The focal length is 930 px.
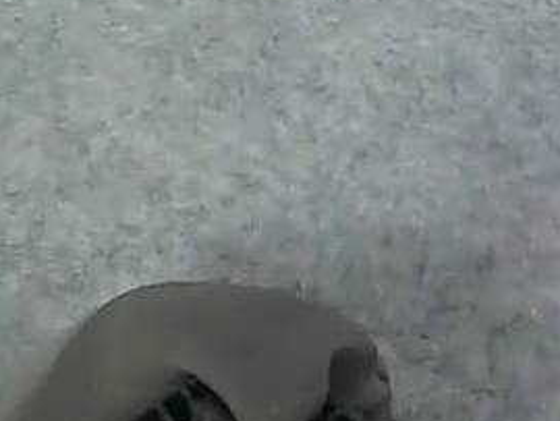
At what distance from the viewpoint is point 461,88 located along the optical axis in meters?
0.308

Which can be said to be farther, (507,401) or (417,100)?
(417,100)

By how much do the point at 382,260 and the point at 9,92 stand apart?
121mm

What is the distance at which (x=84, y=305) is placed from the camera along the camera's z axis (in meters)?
0.255

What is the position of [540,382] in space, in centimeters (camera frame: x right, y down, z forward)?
(7.5, 5.0, 26.6)

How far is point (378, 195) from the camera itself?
11.22 inches

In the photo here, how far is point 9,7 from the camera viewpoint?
295mm

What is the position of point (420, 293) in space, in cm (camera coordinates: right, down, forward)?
(4.1, 2.4, 27.2)

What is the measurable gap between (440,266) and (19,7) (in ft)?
0.499

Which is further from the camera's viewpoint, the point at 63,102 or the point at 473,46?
the point at 473,46

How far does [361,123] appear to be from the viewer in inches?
11.63

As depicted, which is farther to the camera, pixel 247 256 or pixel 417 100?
pixel 417 100

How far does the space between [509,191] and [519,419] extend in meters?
0.073

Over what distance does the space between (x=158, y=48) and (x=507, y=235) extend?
0.123 metres

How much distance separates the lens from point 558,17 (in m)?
0.328

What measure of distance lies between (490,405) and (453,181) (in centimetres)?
7.1

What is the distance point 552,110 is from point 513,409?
0.105 meters

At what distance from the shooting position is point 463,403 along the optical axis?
10.22 inches

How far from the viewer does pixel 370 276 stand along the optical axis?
27.2cm

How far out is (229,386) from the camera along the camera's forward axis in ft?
0.402

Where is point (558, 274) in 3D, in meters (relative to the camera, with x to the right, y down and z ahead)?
(0.085, 0.020, 0.282)
